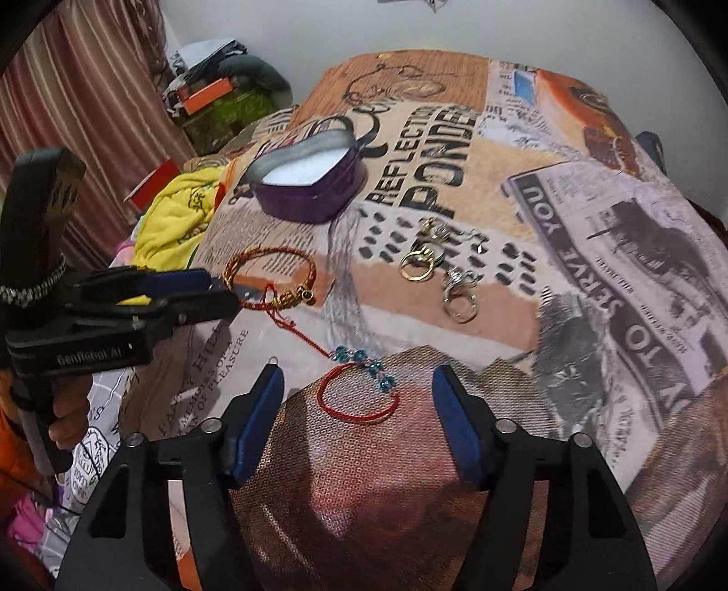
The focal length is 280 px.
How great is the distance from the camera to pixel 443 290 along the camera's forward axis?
6.14 inches

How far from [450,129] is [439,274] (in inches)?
6.47

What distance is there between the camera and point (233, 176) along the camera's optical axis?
1.517ft

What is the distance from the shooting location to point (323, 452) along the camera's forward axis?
0.112 m

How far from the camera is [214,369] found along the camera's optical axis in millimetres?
149

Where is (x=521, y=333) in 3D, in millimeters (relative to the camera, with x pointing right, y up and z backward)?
(88, -17, -129)

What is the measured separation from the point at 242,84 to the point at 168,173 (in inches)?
28.45

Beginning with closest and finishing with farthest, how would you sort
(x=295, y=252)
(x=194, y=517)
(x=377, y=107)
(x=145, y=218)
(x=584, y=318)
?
1. (x=194, y=517)
2. (x=584, y=318)
3. (x=295, y=252)
4. (x=377, y=107)
5. (x=145, y=218)

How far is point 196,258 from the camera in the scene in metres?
0.222

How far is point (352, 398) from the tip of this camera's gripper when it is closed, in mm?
10

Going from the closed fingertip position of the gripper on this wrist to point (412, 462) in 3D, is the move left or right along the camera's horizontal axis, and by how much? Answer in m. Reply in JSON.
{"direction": "right", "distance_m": 0.024}

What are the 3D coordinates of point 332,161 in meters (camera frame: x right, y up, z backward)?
(-0.018, 0.116, -0.212)

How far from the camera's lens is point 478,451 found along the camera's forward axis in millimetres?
64

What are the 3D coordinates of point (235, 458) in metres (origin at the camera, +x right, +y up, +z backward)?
(-0.033, -0.043, -0.063)

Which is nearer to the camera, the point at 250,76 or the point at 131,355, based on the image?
the point at 131,355

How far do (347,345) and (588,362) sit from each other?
0.443 feet

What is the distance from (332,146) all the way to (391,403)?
223mm

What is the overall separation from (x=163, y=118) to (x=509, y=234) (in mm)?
2023

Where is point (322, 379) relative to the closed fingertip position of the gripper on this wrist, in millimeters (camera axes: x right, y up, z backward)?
(-17, -3, -7)

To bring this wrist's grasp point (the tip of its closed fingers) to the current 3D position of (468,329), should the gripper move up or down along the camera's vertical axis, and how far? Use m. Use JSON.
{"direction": "up", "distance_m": 0.022}

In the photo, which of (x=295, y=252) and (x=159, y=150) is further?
(x=159, y=150)

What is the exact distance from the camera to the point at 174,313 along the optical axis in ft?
0.401

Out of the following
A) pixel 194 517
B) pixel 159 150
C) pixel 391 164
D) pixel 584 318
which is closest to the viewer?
pixel 194 517

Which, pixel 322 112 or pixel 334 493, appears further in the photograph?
pixel 322 112

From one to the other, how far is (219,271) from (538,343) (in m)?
0.220

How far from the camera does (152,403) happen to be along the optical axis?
5.69 inches

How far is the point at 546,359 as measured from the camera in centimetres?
12.0
